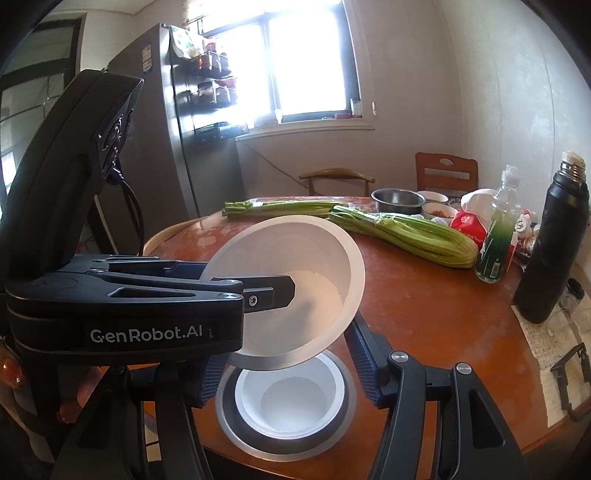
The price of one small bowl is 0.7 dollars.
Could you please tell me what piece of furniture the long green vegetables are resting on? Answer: A reddish-brown table
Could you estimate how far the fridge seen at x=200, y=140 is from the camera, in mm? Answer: Maybe 1006mm.
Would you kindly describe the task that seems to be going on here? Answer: Bowls seem to be getting stacked or unstacked.
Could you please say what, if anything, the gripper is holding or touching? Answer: The gripper appears to be holding a white bowl.
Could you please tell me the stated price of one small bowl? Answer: 0.7 dollars
